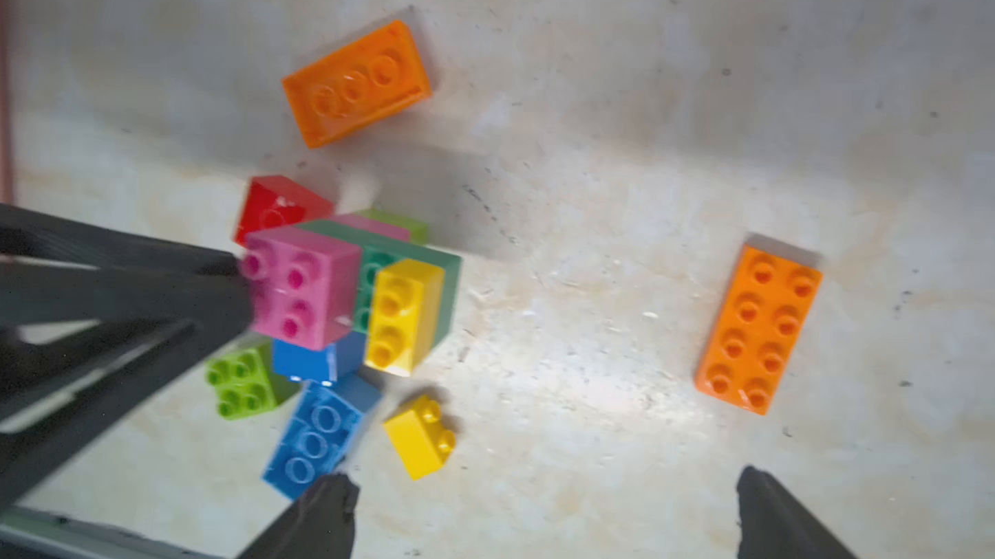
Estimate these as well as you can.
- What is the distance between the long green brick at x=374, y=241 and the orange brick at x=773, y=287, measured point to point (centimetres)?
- The long green brick at x=374, y=241 and the orange brick at x=773, y=287 are 16.1 cm apart.
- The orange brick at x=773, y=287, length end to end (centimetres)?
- The longest visible dimension of the orange brick at x=773, y=287 is 6.2 cm.
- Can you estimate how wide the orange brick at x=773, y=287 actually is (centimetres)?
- Width-wise, the orange brick at x=773, y=287 comes in at 3.2 cm.
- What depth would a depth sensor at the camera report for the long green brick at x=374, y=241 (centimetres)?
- The camera sees the long green brick at x=374, y=241 at a depth of 17.3 cm.
